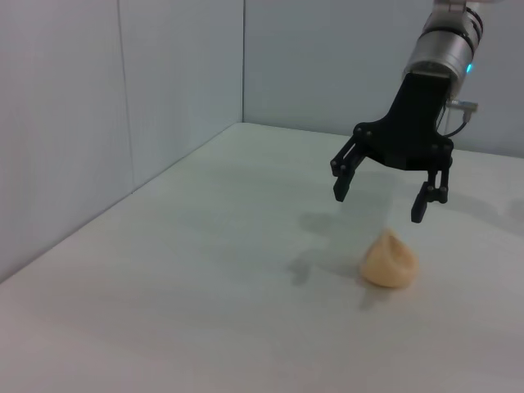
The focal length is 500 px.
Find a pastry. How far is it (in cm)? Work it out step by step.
Position in the image: (389, 260)
Opposite edges: (369, 248), (411, 282)
Span in the image = √((411 - 369)² + (282 - 248)²) = 54 px
Actual span ≈ 5.2 cm
Depth = focal length · actual span / span in the image = 500 · 5.2 / 54 = 48.1 cm
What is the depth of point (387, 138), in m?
0.460
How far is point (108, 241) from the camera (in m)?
0.563
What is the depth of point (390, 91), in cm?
87.1
